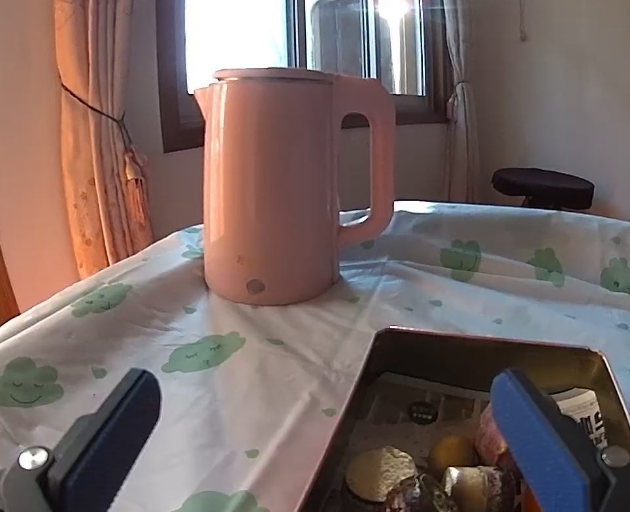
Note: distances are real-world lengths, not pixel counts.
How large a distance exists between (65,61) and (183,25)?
391 millimetres

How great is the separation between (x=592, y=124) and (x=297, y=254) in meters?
2.43

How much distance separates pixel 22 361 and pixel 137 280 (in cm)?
14.6

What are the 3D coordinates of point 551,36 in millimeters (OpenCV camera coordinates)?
(1458, -1368, 1880)

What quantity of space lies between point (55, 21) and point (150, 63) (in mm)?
296

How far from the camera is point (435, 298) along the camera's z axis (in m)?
0.36

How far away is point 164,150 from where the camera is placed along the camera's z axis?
3.267ft

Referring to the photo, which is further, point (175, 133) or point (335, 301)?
point (175, 133)

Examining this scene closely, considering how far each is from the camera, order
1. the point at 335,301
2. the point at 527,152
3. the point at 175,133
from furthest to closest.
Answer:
the point at 527,152, the point at 175,133, the point at 335,301

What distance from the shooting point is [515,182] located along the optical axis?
186.6 centimetres

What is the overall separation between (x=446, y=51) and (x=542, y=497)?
8.113 ft

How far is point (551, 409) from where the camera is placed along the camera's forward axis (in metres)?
0.08

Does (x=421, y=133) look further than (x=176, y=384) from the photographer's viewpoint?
Yes

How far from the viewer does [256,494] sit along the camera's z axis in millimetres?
175

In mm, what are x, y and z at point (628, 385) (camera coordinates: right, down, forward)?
(231, 96, 217)

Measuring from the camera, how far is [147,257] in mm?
423

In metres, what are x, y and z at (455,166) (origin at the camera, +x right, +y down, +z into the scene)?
(0.846, -0.541, 2.262)

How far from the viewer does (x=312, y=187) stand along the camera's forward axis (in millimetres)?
359

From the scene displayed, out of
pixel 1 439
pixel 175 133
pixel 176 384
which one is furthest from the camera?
pixel 175 133

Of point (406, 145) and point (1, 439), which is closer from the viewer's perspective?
point (1, 439)

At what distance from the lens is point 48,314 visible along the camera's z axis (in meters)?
0.29

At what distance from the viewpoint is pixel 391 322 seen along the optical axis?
0.33 m

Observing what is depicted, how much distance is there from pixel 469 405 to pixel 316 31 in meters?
1.62
